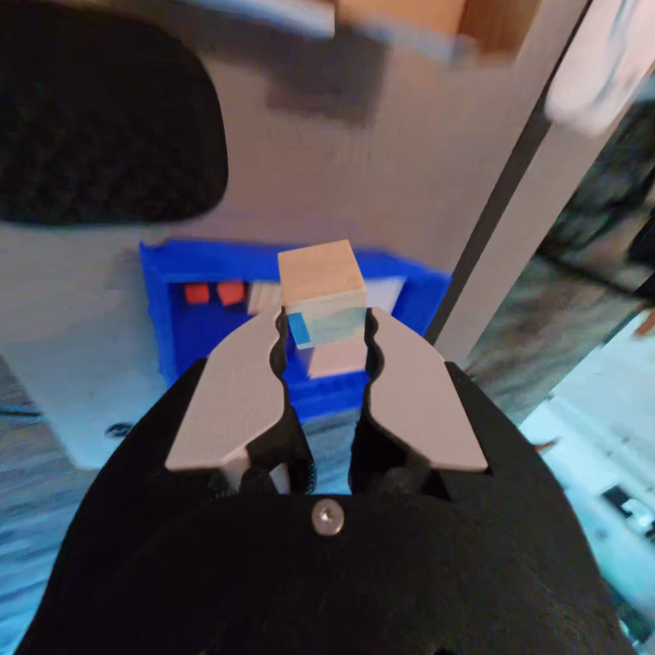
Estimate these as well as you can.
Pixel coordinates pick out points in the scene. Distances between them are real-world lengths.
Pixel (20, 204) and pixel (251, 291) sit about 0.17 m from each other.
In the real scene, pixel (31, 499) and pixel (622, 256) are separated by 4.38 m, point to point.
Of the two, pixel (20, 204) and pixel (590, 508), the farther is pixel (590, 508).
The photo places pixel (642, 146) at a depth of 1.54 m.
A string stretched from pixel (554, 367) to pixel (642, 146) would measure 2.71 m.
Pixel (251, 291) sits 0.28 m from the camera.
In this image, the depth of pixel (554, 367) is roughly 3.49 m.
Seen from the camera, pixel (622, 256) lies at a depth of 2.36 m.
